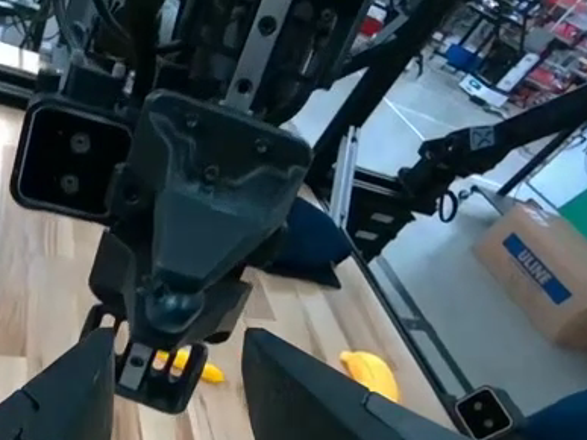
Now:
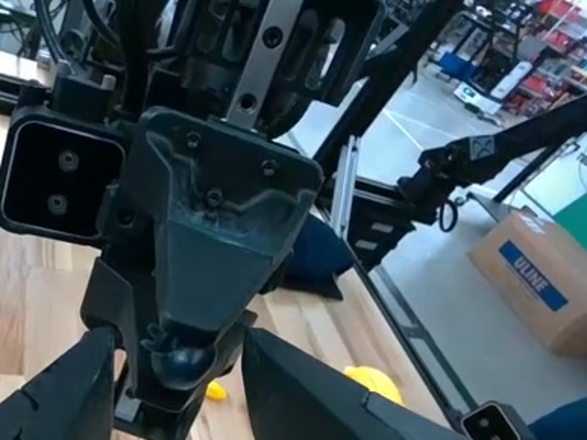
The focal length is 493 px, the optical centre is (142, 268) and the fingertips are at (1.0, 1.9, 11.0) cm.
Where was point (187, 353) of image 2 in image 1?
[177, 297]
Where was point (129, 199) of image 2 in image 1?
[134, 176]
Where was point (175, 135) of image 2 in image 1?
[175, 115]
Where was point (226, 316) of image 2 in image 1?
[214, 268]
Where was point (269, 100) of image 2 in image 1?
[268, 88]
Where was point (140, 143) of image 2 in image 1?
[143, 122]
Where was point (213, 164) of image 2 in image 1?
[210, 143]
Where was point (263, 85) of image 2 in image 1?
[258, 71]
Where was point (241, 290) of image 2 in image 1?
[230, 249]
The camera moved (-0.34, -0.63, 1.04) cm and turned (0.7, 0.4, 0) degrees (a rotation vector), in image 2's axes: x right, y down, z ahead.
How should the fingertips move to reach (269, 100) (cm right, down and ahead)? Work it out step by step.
In image 1: (268, 88)
Lens distortion: small
Without the rotation = (268, 88) rotated by (-0.7, -0.4, 0) degrees = (264, 95)
Parallax in x = 264 - 269 = -5 px, too small to triangulate
Depth: about 16.1 cm
Right of the camera = (x - centre x) * depth / focal length = (269 - 142) * 16.1 / 493 = 4.1 cm
Down from the camera = (y - centre y) * depth / focal length = (100 - 268) * 16.1 / 493 = -5.5 cm
From the fingertips = (right, down, depth) - fingertips = (4.1, -5.5, 16.1) - (1.0, 1.9, 11.0) = (3.1, -7.4, 5.1) cm
Between the fingers? no
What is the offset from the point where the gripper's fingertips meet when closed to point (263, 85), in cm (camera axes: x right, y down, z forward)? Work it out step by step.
In image 1: (258, 71)
Lens distortion: small
Without the rotation = (258, 71) rotated by (-0.7, -0.4, 0) degrees = (254, 78)
Parallax in x = 254 - 263 = -9 px, too small to triangulate
Depth: about 15.2 cm
Right of the camera = (x - centre x) * depth / focal length = (263 - 142) * 15.2 / 493 = 3.7 cm
Down from the camera = (y - centre y) * depth / focal length = (85 - 268) * 15.2 / 493 = -5.6 cm
From the fingertips = (right, down, depth) - fingertips = (3.7, -5.6, 15.2) - (1.0, 1.9, 11.0) = (2.7, -7.5, 4.2) cm
Between the fingers? no
